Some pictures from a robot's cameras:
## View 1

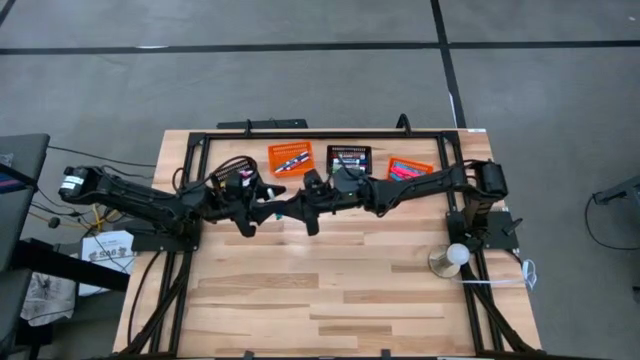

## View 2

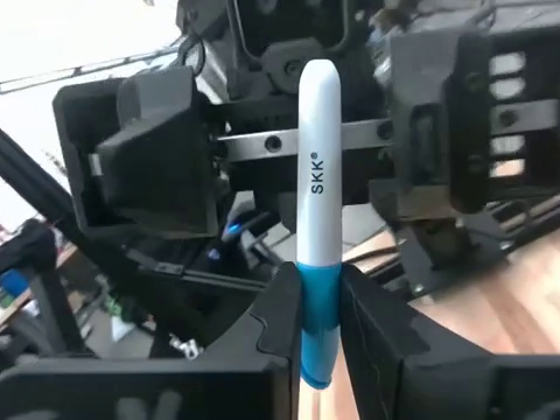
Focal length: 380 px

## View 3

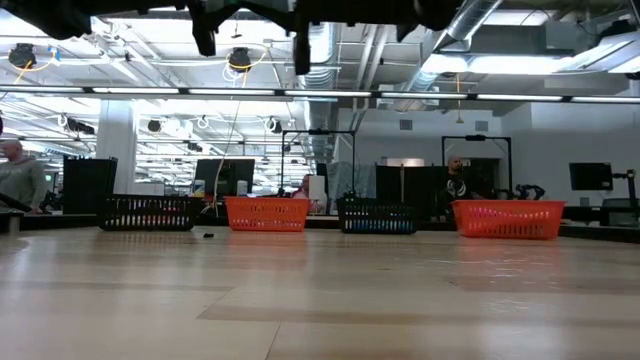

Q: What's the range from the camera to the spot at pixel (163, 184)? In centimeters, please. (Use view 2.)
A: Approx. 12.4 cm.
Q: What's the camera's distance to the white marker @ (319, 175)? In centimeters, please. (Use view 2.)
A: Approx. 9.5 cm.
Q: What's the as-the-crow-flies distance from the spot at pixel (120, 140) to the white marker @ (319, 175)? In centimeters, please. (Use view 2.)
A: Approx. 6.0 cm.
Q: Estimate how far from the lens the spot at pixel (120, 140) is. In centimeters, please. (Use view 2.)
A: Approx. 11.1 cm.
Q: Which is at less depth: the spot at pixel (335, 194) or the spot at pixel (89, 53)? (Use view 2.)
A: The spot at pixel (335, 194).
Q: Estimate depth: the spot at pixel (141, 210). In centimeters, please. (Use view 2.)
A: Approx. 11.8 cm.
